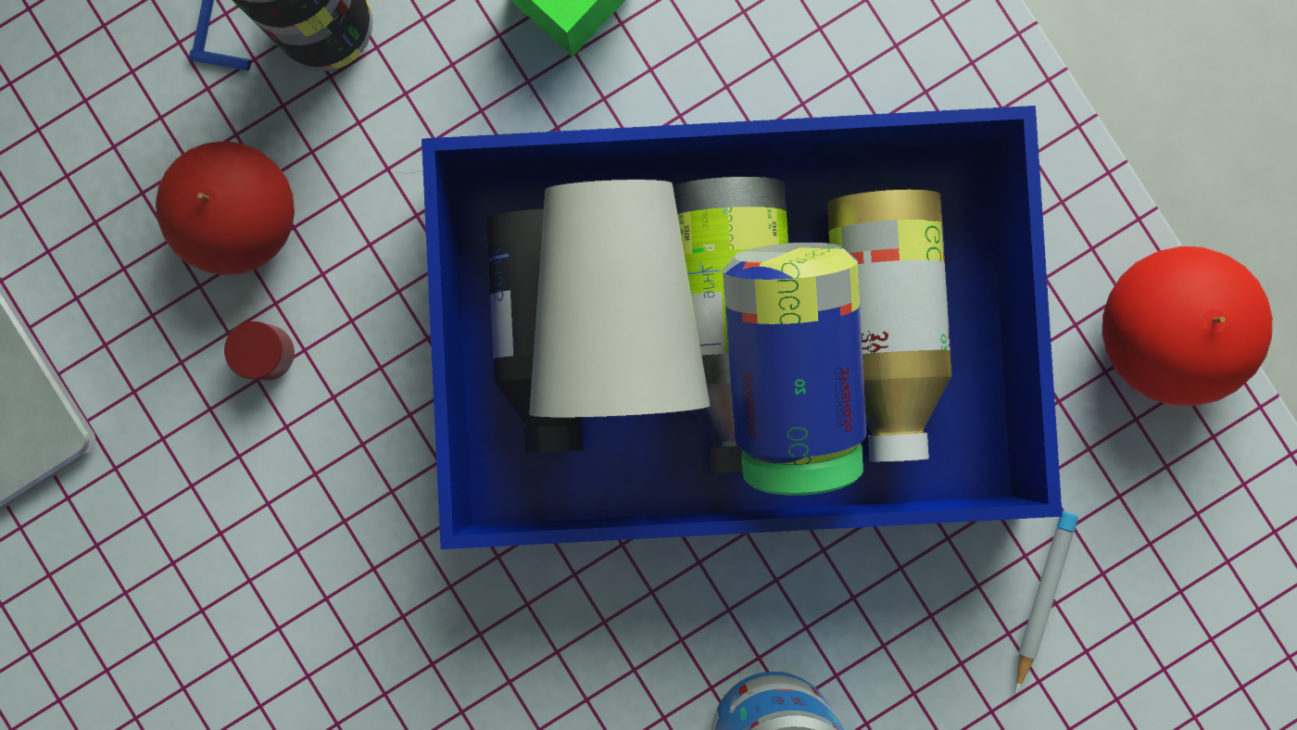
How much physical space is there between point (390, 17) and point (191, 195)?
0.152 metres

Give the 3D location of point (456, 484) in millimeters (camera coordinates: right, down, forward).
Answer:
(-95, 59, 708)

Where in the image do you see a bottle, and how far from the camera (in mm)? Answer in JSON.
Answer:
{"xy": [898, 312], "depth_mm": 705}

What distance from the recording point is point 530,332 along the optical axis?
27.79 inches

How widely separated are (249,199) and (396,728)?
0.943ft

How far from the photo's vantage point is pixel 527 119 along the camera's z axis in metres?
0.771

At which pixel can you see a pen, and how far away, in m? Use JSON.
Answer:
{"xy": [1045, 594], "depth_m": 0.750}

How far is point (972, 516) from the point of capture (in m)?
0.686

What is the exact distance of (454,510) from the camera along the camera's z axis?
696 mm

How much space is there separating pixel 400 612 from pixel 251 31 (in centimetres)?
32.4

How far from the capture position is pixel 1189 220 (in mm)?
1485

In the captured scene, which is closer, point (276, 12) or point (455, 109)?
point (276, 12)

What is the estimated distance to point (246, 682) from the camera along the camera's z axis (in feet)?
2.492

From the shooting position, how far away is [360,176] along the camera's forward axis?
2.527 ft

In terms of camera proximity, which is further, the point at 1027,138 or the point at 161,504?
the point at 161,504

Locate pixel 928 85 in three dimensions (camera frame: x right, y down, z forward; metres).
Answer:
(0.152, -0.151, 0.770)

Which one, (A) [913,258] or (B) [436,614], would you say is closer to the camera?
(A) [913,258]

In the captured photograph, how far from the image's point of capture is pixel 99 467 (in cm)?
76.5

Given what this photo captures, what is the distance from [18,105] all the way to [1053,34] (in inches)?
42.22
